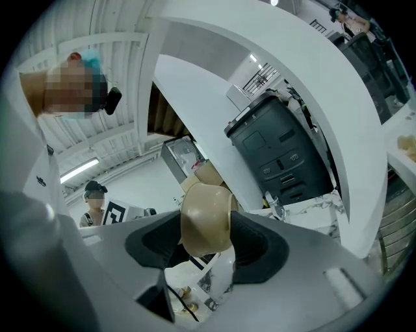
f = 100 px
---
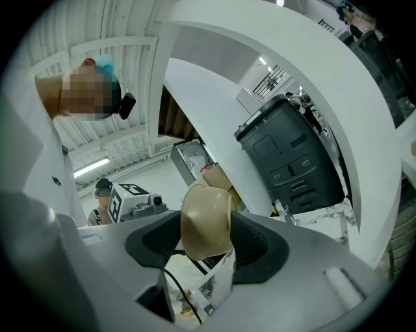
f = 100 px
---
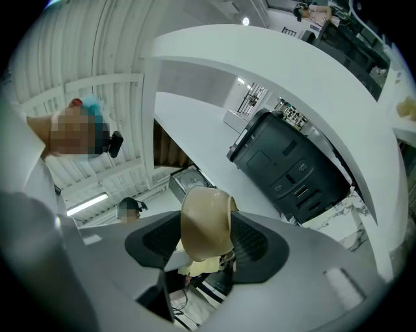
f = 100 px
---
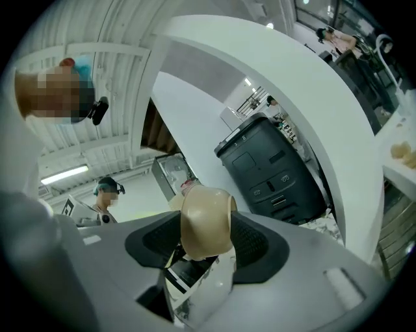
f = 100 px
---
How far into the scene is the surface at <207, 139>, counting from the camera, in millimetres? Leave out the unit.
1252
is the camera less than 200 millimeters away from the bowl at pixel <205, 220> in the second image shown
yep
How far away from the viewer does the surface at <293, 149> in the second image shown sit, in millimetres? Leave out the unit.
524
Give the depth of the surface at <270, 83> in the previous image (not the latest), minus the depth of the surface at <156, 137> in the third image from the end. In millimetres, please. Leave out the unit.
-1978
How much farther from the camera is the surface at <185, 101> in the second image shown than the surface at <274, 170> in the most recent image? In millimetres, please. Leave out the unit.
455
